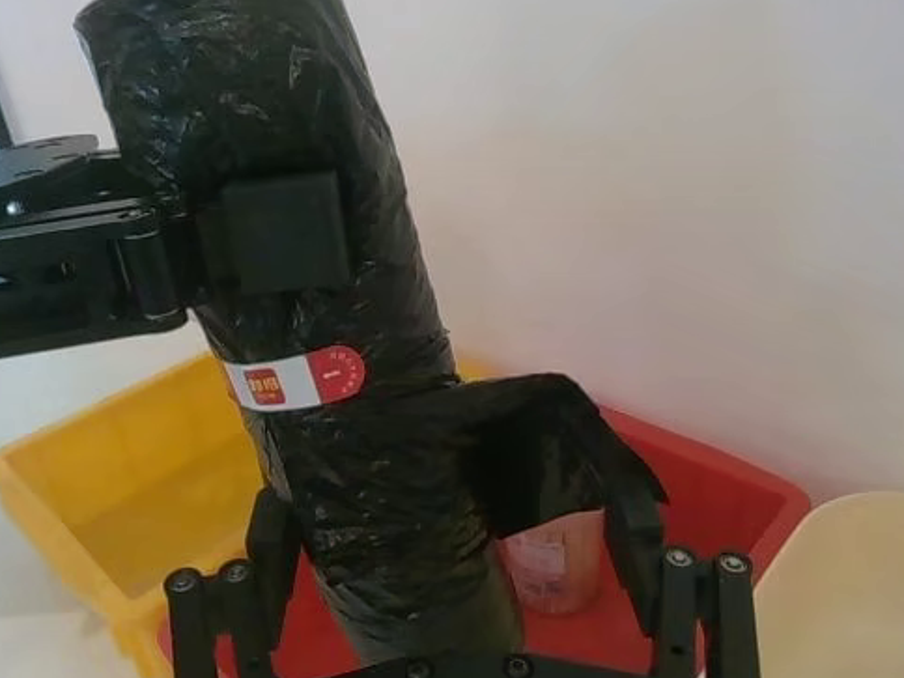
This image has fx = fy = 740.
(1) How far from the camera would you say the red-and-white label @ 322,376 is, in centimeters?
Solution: about 13.6 centimeters
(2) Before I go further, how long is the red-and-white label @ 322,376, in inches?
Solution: about 1.0 inches
